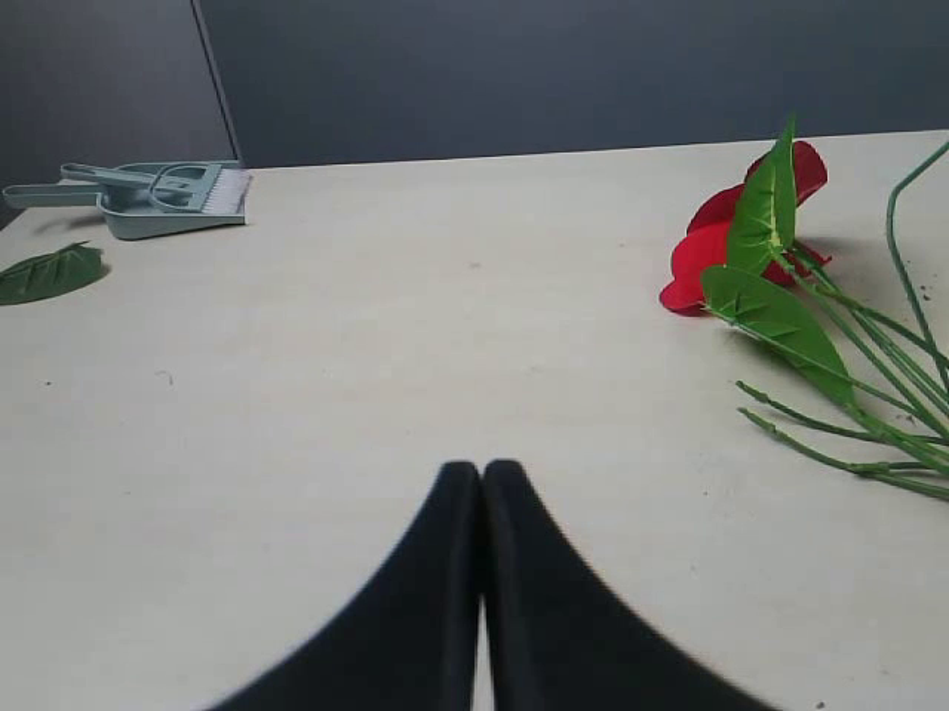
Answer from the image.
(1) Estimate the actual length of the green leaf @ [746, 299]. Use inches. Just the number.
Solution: 3
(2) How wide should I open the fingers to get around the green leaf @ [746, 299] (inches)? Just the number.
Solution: 1
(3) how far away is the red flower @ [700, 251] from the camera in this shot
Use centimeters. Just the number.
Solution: 44
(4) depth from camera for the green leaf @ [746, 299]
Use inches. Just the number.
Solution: 15
